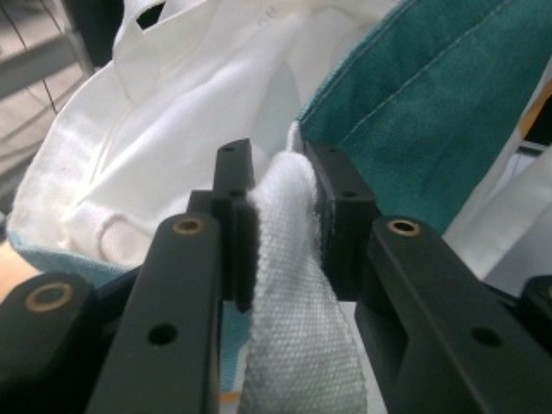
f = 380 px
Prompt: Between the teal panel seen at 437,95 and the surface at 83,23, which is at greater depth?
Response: The surface at 83,23.

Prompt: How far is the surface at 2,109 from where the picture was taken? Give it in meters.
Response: ~1.87 meters.

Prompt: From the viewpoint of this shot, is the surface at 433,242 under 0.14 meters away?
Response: Yes.

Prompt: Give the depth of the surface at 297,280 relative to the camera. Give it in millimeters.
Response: ~86 millimeters.

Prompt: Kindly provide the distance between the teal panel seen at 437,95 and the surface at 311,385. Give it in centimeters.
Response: ~12 centimeters.

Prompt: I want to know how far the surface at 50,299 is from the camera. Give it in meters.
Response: ~0.06 meters.

